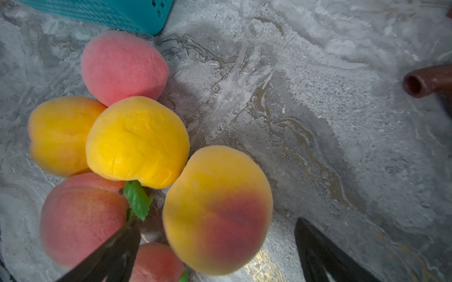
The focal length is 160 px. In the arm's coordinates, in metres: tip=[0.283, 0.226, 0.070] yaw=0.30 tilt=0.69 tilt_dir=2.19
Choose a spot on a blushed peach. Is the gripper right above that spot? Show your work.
Blushed peach: pixel (217, 209)
Spot straight below the gripper: (220, 228)
Error right in the image: about 0.000 m
Error up in the image: about 0.011 m
Image right, in the arm's axes = (cos(yaw), sin(yaw)) = (cos(0.30), sin(0.30)) = (0.955, 0.296)
Image up, in the arm's axes = (-sin(yaw), cos(yaw)) = (-0.296, 0.955)
Move = error right * image right + error up * image up = 0.000 * (0.955, 0.296) + 0.011 * (-0.296, 0.955) = (-0.003, 0.011) m
Target = tip + move = (0.283, 0.226) + (-0.003, 0.011) = (0.280, 0.237) m
Length of the move = sqrt((-0.003)^2 + 0.011^2) = 0.011 m
Lined up (within 0.02 m)? 0.011 < 0.02, so yes
